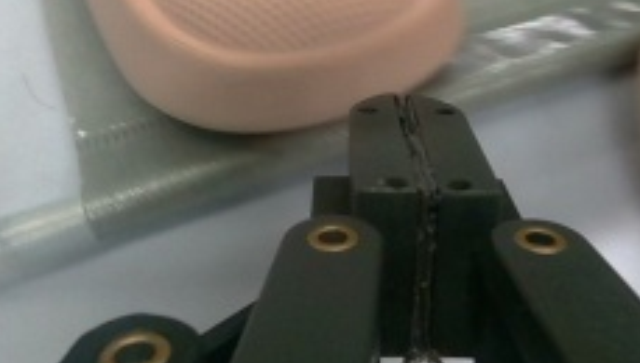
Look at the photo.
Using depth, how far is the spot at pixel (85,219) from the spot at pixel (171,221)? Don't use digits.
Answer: eighteen millimetres
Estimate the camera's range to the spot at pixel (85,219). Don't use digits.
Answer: one hundred thirty-four millimetres
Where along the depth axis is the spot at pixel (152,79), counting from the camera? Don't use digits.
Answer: one hundred thirty-three millimetres
